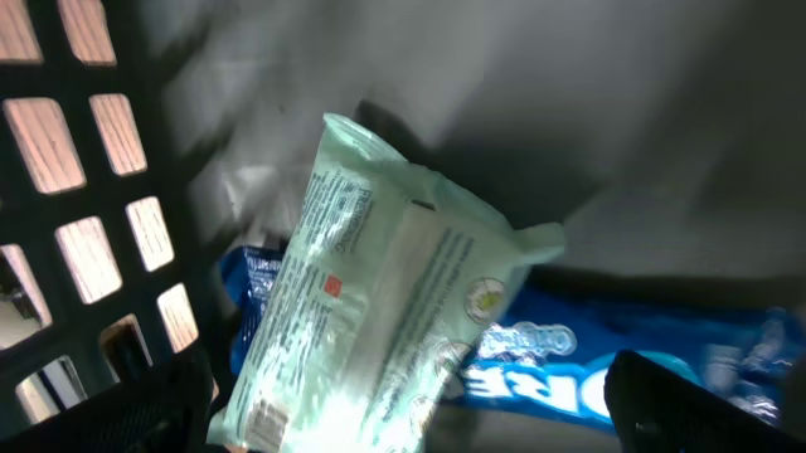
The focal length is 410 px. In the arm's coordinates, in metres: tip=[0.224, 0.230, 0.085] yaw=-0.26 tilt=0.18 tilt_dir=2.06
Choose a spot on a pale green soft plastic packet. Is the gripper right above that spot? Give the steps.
Pale green soft plastic packet: at (407, 262)
Where the gripper would land: (412, 317)
Gap right in the image ≈ -0.002 m
Gap up in the image ≈ 0.015 m
Image right, in the arm's axes = (cos(yaw), sin(yaw)) = (cos(-0.26), sin(-0.26)) = (0.966, -0.257)
Image up, in the arm's axes = (-sin(yaw), cos(yaw)) = (0.257, 0.966)
Move = gap right × image right + gap up × image up = -0.002 × (0.966, -0.257) + 0.015 × (0.257, 0.966) = (0.002, 0.015) m
Target = tip + move = (0.224, 0.230) + (0.002, 0.015) = (0.226, 0.245) m
Length of the move = √(0.002² + 0.015²) = 0.015 m
Lined up (within 0.02 m)? 0.015 < 0.02, so yes
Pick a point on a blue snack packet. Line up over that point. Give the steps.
Blue snack packet: at (533, 371)
Where the gripper would land: (412, 317)
Gap right in the image ≈ 0.040 m
Gap up in the image ≈ -0.030 m
Image right, in the arm's axes = (cos(yaw), sin(yaw)) = (cos(-0.26), sin(-0.26)) = (0.966, -0.257)
Image up, in the arm's axes = (-sin(yaw), cos(yaw)) = (0.257, 0.966)
Move = gap right × image right + gap up × image up = 0.040 × (0.966, -0.257) + (-0.030) × (0.257, 0.966) = (0.031, -0.039) m
Target = tip + move = (0.224, 0.230) + (0.031, -0.039) = (0.255, 0.191) m
Length of the move = √(0.031² + (-0.039)²) = 0.050 m
Lined up before moving (within 0.02 m)? 0.050 ≥ 0.02, so no
